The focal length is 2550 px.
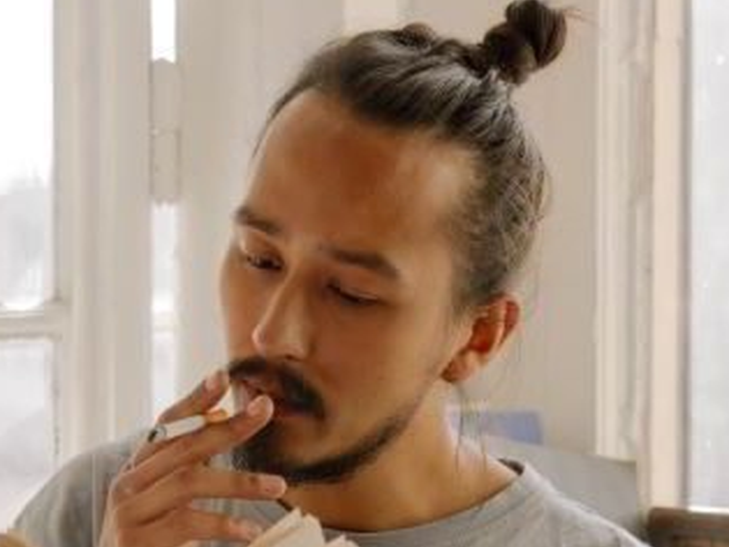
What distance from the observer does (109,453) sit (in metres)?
2.05

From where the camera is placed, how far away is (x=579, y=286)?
296 centimetres

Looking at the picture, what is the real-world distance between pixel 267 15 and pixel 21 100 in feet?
1.11

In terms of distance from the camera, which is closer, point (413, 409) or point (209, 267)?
point (413, 409)

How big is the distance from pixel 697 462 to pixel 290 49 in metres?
0.69

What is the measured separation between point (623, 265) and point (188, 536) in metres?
1.36

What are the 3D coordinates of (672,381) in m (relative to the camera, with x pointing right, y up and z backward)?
(0.36, -0.13, -3.01)

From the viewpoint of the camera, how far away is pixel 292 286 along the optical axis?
1847mm

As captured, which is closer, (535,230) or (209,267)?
(535,230)

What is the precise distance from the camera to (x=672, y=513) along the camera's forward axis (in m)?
2.93

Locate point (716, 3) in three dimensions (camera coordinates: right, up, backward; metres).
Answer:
(0.42, 0.32, -3.04)

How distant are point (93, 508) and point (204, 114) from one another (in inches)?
43.3

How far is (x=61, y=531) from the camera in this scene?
2.02m

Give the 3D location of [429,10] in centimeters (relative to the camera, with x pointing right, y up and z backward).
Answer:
(8, 31, -303)

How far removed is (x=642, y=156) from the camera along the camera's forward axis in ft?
9.83

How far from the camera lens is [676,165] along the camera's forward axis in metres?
3.02

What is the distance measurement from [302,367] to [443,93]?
0.25 meters

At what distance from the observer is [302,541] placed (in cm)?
152

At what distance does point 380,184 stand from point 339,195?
0.03m

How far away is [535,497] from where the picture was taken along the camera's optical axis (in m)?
2.01
